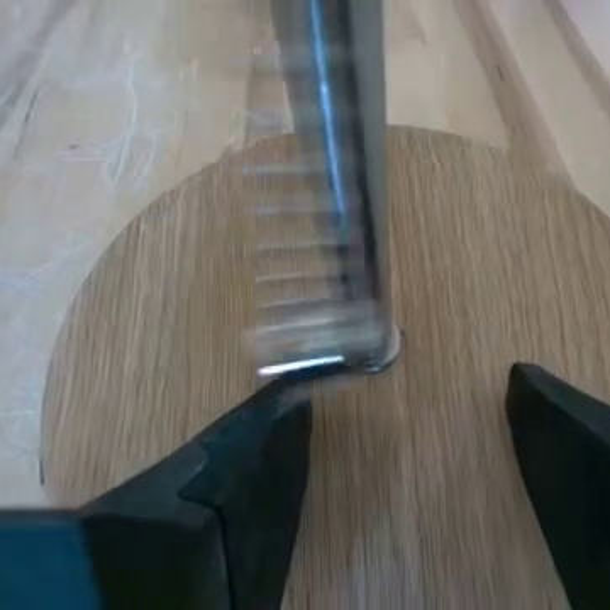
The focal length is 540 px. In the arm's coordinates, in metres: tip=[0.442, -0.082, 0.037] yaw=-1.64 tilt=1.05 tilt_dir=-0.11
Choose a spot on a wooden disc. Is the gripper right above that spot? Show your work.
Wooden disc: pixel (524, 285)
Going straight down, the gripper lands at: (412, 418)
Error right in the picture ≈ 0.030 m
Error up in the picture ≈ 0.035 m
Picture right, in the arm's axes = (cos(yaw), sin(yaw)) = (cos(-1.64), sin(-1.64)) = (-0.069, -0.998)
Picture up, in the arm's axes = (-sin(yaw), cos(yaw)) = (0.998, -0.069)
Move = error right × picture right + error up × picture up = 0.030 × (-0.069, -0.998) + 0.035 × (0.998, -0.069) = (0.033, -0.032) m
Target = tip + move = (0.442, -0.082) + (0.033, -0.032) = (0.475, -0.114) m
Length of the move = √(0.033² + (-0.032)²) = 0.046 m
Lined up (within 0.02 m)? 0.046 ≥ 0.02, so no
